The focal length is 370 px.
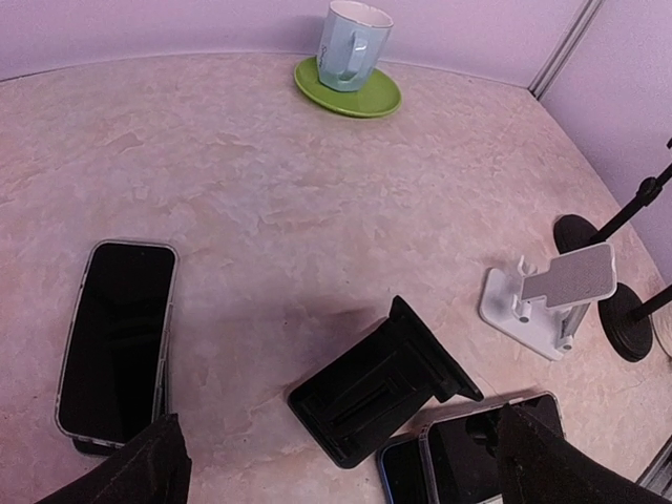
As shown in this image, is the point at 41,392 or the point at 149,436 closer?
the point at 149,436

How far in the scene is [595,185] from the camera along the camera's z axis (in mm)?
561

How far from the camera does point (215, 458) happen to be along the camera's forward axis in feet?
0.697

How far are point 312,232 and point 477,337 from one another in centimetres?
17.9

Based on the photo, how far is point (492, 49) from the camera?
0.633 m

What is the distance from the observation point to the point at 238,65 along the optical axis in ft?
1.513

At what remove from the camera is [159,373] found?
21.4cm

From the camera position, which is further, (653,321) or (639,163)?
(639,163)

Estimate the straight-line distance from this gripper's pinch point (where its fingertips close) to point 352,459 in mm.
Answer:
161

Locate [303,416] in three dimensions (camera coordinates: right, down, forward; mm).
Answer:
(-23, 113, 238)

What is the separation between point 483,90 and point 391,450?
2.086 ft

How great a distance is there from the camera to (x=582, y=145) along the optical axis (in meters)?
0.678

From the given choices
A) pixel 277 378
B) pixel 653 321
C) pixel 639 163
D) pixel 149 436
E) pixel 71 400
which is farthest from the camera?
pixel 639 163

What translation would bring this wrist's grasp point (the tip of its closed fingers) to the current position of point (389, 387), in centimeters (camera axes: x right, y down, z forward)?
(2.8, 2.6, 10.6)

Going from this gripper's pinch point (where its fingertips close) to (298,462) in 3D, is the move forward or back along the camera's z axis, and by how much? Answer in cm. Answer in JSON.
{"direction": "forward", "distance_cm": 13.1}

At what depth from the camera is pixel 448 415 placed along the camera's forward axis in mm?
270

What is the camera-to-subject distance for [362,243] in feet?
1.125

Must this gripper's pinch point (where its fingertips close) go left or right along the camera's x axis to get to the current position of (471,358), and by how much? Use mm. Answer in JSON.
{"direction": "right", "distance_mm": 118}

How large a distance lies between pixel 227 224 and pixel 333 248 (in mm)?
97

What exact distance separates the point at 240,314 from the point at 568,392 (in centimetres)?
32.4

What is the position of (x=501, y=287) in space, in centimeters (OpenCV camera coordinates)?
(16.6, 3.5, 34.9)

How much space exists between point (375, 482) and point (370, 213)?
24.4 cm

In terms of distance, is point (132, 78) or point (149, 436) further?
point (132, 78)

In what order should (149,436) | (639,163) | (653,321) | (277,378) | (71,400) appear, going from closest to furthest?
(149,436) < (71,400) < (277,378) < (653,321) < (639,163)

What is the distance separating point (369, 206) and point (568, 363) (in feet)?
0.891

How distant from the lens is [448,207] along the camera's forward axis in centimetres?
40.3

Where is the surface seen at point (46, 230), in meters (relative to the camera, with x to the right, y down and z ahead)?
(-0.261, -0.020, 0.262)
